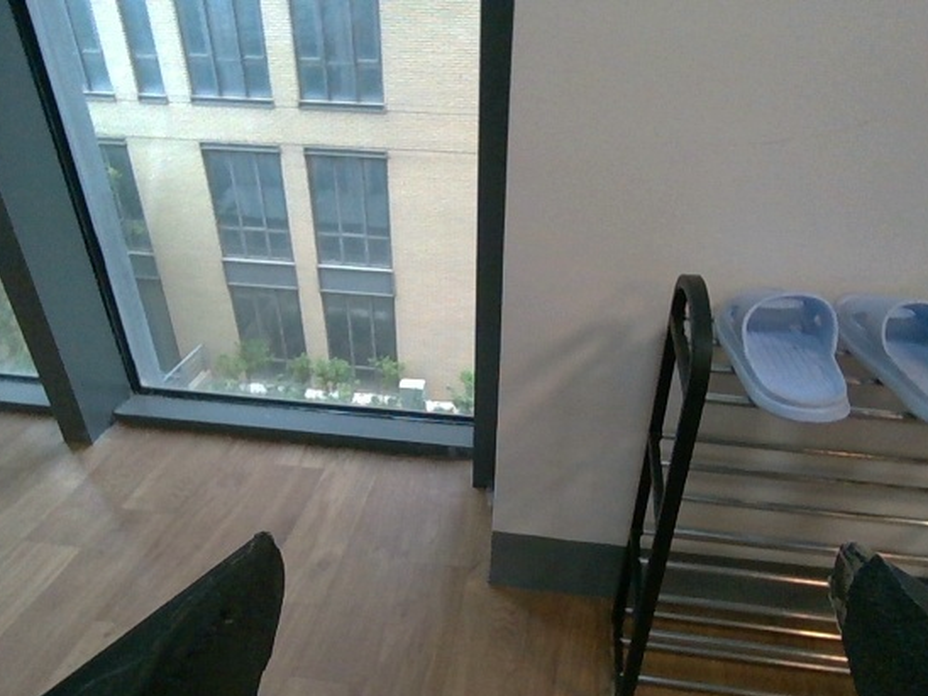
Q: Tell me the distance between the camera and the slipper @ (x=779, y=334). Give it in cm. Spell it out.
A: sixty-three centimetres
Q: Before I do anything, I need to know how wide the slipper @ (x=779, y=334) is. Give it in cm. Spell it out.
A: nine centimetres
